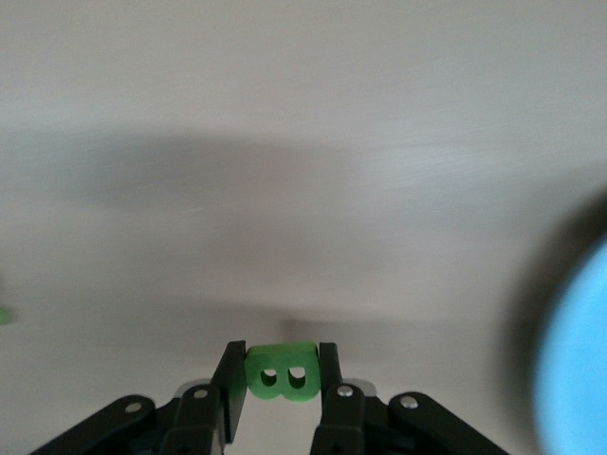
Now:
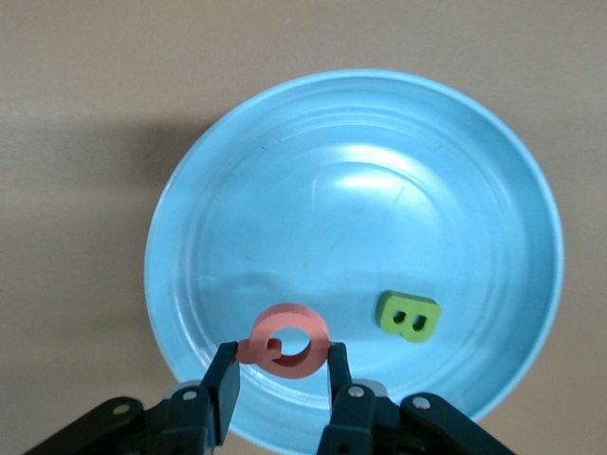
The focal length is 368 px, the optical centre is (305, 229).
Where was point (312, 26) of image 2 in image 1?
out of view
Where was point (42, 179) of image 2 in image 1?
[431, 226]
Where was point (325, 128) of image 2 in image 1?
out of view
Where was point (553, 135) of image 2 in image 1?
out of view
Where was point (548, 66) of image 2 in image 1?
out of view
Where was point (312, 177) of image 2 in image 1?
out of view
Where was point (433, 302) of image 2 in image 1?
out of view
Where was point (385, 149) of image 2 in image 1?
out of view
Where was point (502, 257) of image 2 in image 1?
out of view
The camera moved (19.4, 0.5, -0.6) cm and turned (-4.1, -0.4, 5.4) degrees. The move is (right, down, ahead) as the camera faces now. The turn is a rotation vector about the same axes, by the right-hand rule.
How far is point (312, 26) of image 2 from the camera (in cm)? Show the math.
Match in image 1: out of view, so can't triangulate
Depth ≈ 17.0 cm
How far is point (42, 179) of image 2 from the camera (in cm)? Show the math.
Match in image 1: (431, 226)
Lens distortion: small
With the camera's turn undone = (431, 226) rotated by (4.1, 0.4, -5.4) degrees = (432, 188)
Parallax in x = 432 − 42 = 390 px
Pixels from centre = 432 − 305 = 127 px
Depth = (focal length × move right − pixels from centre × move ahead) ÷ parallax = (368 × 19.4 − 127 × (-0.6)) ÷ 390 = (7139.2 − (-76.2)) ÷ 390 = 7215.4 ÷ 390 = 18.5 cm
